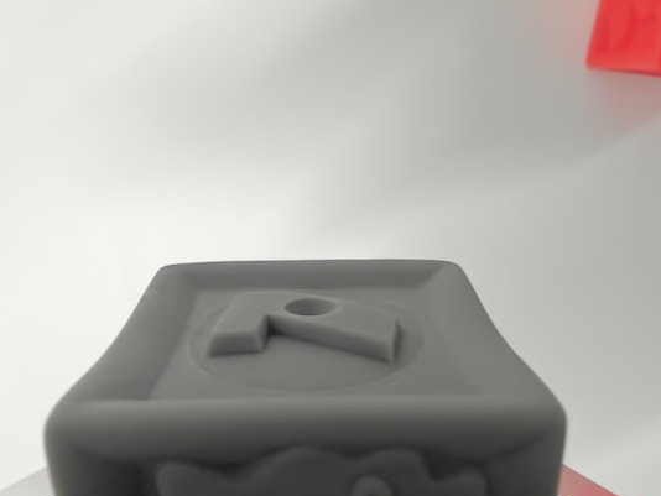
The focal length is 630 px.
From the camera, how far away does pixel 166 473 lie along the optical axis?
0.069 metres

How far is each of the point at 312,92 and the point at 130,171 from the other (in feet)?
0.250

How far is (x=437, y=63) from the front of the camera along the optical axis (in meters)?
0.231

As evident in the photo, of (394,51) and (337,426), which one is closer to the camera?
(337,426)

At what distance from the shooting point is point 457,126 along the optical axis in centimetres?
23.7

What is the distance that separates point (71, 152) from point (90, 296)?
58 millimetres

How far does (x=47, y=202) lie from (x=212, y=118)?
73mm

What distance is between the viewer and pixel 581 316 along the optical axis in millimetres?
258

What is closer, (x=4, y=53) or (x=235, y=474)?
(x=235, y=474)

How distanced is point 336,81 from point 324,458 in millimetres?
184

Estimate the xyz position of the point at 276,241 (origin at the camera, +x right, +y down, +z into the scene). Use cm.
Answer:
(-2.1, -0.2, 24.9)

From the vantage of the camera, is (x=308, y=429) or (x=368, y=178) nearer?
(x=308, y=429)

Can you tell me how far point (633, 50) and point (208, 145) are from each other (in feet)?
0.484

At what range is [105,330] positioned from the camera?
0.260 m

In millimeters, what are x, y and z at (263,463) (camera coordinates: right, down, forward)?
(-7, 24, 69)

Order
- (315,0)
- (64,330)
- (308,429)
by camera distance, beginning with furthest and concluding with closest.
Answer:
1. (64,330)
2. (315,0)
3. (308,429)

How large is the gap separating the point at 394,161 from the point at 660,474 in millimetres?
184

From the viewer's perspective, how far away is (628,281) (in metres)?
0.254

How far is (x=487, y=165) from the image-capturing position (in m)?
0.241

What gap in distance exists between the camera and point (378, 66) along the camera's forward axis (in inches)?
9.10

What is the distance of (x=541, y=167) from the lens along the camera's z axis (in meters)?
0.241

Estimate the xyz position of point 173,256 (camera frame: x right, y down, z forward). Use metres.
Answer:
(-0.063, 0.003, 0.251)

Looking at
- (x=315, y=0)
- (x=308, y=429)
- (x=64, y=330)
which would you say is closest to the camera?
(x=308, y=429)
